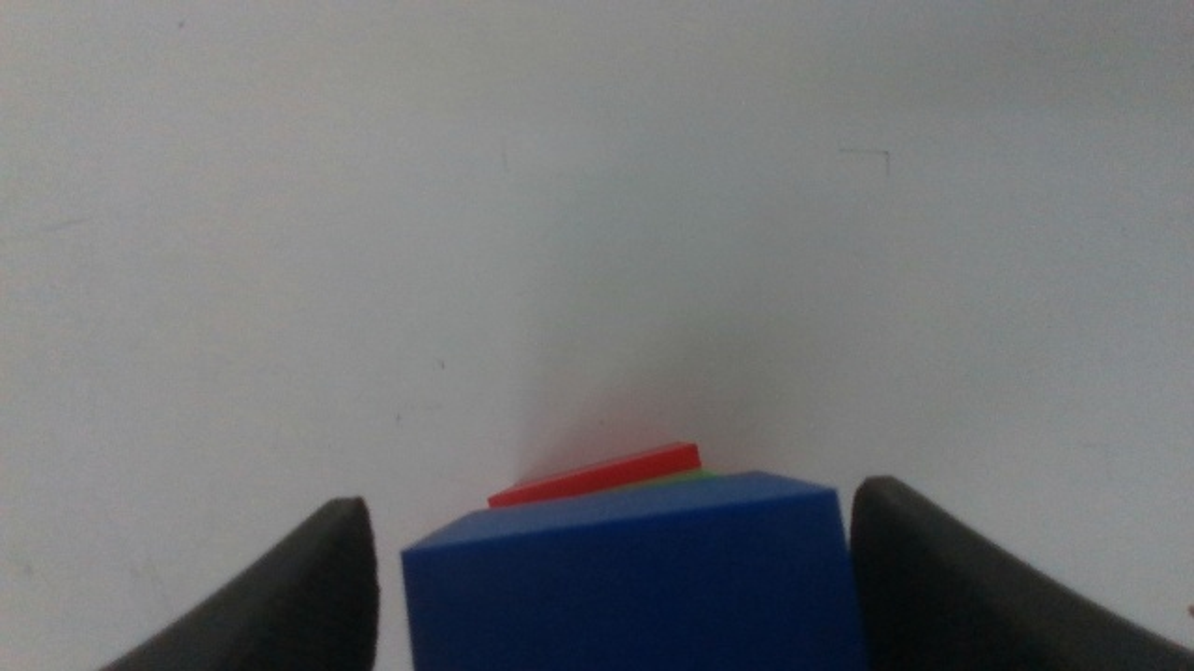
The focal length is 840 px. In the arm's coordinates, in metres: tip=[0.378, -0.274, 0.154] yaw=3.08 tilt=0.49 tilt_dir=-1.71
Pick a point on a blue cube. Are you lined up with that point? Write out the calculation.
Blue cube: at (625, 578)
Where the gripper would land: (624, 555)
Offset right in the picture ≈ -0.001 m
Offset up in the picture ≈ 0.001 m
Picture right, in the arm's axes = (cos(yaw), sin(yaw)) = (cos(3.08), sin(3.08)) = (-0.998, 0.062)
Picture up, in the arm's axes = (-sin(yaw), cos(yaw)) = (-0.062, -0.998)
Move = offset right × picture right + offset up × picture up = -0.001 × (-0.998, 0.062) + 0.001 × (-0.062, -0.998) = (0.001, -0.001) m
Target = tip + move = (0.378, -0.274) + (0.001, -0.001) = (0.379, -0.275) m
Distance to move = √(0.001² + (-0.001)²) = 0.001 m
Lined up (within 0.02 m)? 0.001 < 0.02, so yes
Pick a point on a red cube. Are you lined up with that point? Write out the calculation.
Red cube: at (597, 474)
Where the gripper would land: (624, 555)
Offset right in the picture ≈ 0.001 m
Offset up in the picture ≈ 0.007 m
Picture right, in the arm's axes = (cos(yaw), sin(yaw)) = (cos(3.08), sin(3.08)) = (-0.998, 0.062)
Picture up, in the arm's axes = (-sin(yaw), cos(yaw)) = (-0.062, -0.998)
Move = offset right × picture right + offset up × picture up = 0.001 × (-0.998, 0.062) + 0.007 × (-0.062, -0.998) = (-0.001, -0.007) m
Target = tip + move = (0.378, -0.274) + (-0.001, -0.007) = (0.377, -0.281) m
Distance to move = √((-0.001)² + (-0.007)²) = 0.007 m
Lined up (within 0.02 m)? 0.007 < 0.02, so yes
